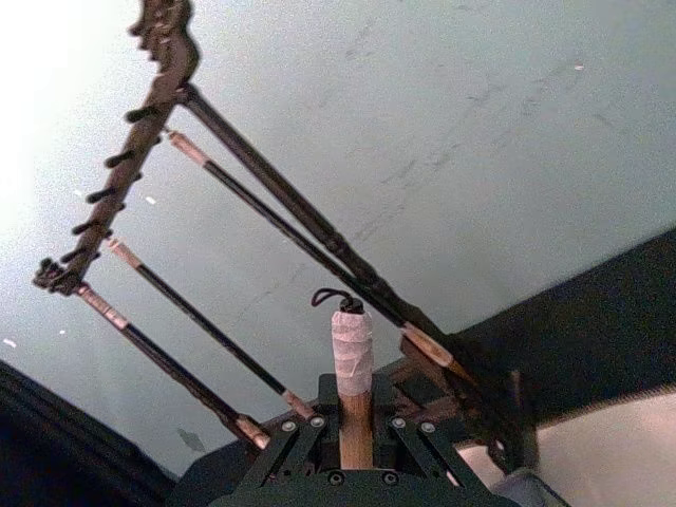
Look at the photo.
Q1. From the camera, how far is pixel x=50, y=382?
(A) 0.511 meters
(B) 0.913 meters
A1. B

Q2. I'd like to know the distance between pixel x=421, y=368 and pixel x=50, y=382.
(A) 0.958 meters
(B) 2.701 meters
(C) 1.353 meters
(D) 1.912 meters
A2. A

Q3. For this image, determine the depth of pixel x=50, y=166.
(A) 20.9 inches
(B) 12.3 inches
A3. A

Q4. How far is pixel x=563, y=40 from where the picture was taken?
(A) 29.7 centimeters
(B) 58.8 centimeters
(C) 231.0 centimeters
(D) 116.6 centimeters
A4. A

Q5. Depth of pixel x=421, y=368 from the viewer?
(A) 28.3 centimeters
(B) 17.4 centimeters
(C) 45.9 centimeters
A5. A

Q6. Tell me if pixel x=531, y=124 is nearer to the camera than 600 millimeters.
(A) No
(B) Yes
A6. B

